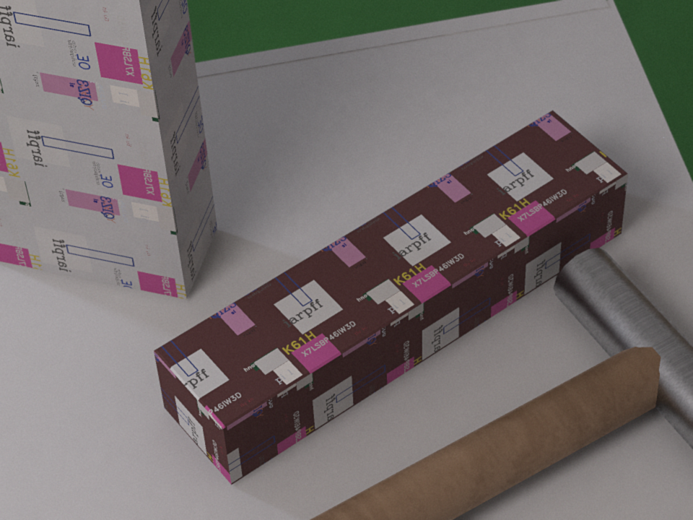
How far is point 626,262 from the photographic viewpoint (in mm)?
806

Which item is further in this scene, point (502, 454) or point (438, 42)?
point (438, 42)

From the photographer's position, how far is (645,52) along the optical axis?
4.665ft

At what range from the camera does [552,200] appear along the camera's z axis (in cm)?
77.8

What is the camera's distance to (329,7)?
4.806ft

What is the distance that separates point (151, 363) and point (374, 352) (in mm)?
95

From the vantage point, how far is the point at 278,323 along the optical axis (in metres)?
0.743

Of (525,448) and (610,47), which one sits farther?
(610,47)

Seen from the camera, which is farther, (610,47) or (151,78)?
(610,47)

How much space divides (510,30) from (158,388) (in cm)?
25.0

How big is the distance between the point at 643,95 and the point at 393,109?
4.40 inches

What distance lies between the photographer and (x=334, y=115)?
0.866 m

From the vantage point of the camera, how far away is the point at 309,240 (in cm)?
82.0

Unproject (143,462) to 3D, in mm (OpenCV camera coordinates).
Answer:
(-78, 78, 751)

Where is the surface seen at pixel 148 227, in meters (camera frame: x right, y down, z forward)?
(-0.078, -0.013, 0.771)

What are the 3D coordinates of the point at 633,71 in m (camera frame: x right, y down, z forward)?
(0.129, -0.085, 0.877)

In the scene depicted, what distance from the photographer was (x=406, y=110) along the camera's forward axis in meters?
0.867

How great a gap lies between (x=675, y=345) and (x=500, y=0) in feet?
2.473

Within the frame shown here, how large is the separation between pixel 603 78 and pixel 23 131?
273mm

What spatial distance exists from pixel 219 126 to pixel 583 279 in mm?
190

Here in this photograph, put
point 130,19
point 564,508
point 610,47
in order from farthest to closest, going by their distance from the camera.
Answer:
point 610,47
point 564,508
point 130,19

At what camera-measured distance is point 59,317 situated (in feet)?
2.619

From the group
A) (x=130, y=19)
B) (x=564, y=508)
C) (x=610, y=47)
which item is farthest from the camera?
(x=610, y=47)
